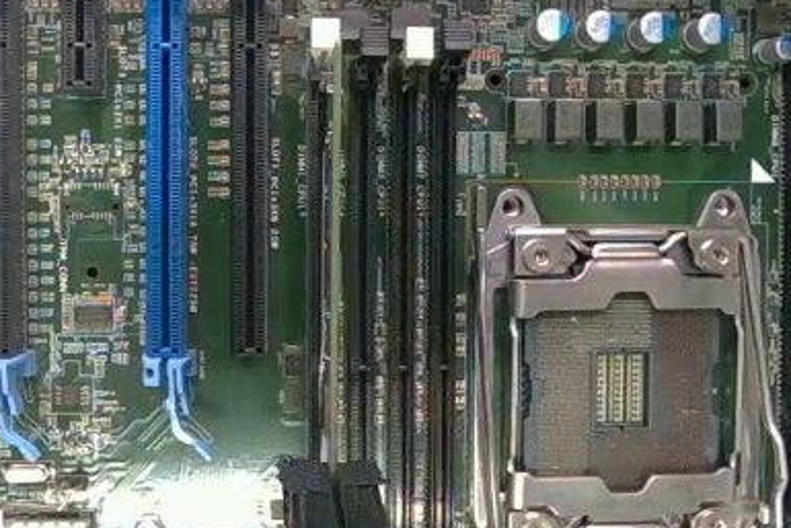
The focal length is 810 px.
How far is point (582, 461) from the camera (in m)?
0.206
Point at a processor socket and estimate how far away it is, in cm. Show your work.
Position in the image: (621, 420)
Edges: (472, 381), (770, 386)
Apparent size = √((770 − 472)² + (386 − 381)²) = 298 px
True size ≈ 7.7 cm
Distance = focal length × true size ÷ apparent size = 810 × 7.7 ÷ 298 = 20.9 cm
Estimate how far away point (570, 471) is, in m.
0.206
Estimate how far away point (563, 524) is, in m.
0.206
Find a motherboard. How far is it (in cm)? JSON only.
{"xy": [179, 161], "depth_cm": 20.0}
